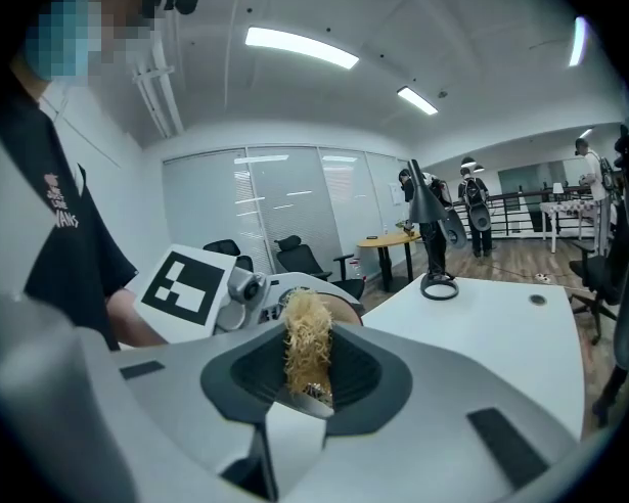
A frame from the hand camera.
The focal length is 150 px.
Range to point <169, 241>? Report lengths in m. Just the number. 1.49
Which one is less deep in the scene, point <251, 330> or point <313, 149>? point <251, 330>
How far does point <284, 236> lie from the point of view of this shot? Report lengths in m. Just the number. 2.11
